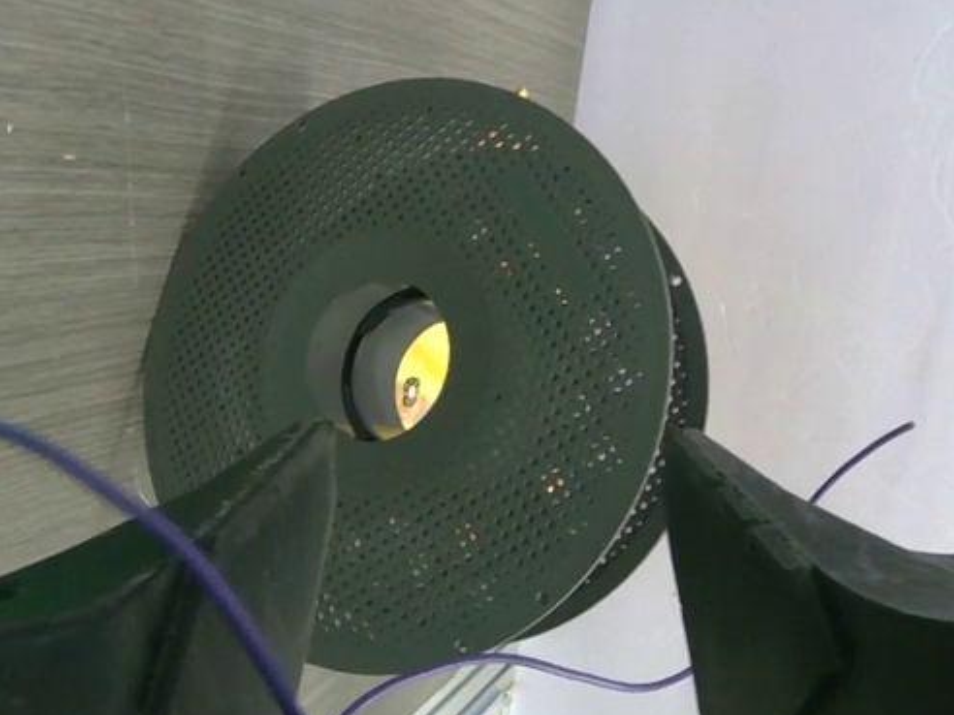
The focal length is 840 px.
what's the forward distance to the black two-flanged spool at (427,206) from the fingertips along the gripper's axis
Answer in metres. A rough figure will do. 0.13 metres or so.
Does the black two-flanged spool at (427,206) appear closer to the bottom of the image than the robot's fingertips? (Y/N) N.
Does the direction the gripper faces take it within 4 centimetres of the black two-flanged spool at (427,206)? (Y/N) N.
